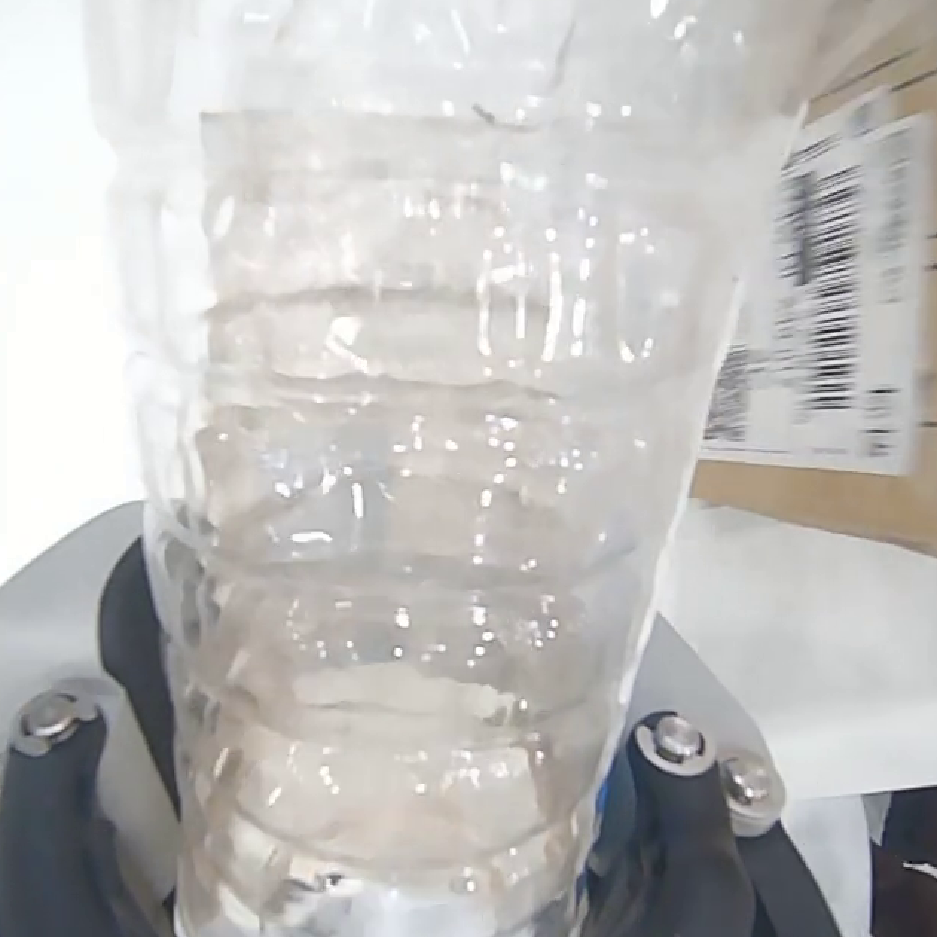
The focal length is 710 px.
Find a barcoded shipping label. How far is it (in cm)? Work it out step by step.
Pixel: (818, 384)
Opposite edges: (808, 466), (849, 105)
Apparent span = √((849 - 808)² + (466 - 105)²) = 363 px
Physical span ≈ 8.2 cm
Distance = focal length × physical span / apparent span = 710 × 8.2 / 363 = 16.0 cm
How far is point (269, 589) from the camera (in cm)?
7.7
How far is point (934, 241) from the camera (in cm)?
13.7
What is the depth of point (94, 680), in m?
0.090
